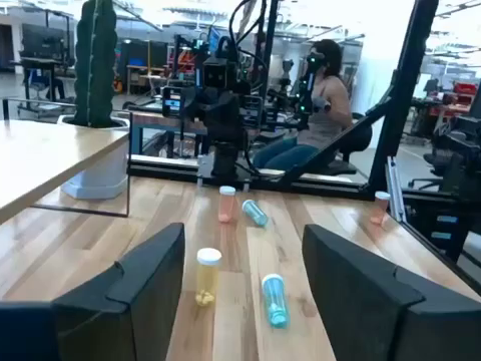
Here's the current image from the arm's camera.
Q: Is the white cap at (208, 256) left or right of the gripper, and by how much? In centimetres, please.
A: Should be 2.3 cm to the left.
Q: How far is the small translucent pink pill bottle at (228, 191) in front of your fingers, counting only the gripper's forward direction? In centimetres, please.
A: 42.3 cm ahead.
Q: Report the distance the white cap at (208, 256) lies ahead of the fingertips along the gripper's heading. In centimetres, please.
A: 20.5 cm more.
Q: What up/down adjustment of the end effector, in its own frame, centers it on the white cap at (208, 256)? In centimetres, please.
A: It's 13.7 cm down in the gripper's frame.
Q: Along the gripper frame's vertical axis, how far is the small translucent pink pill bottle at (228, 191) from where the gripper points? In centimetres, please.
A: It's 14.8 cm down in the gripper's frame.
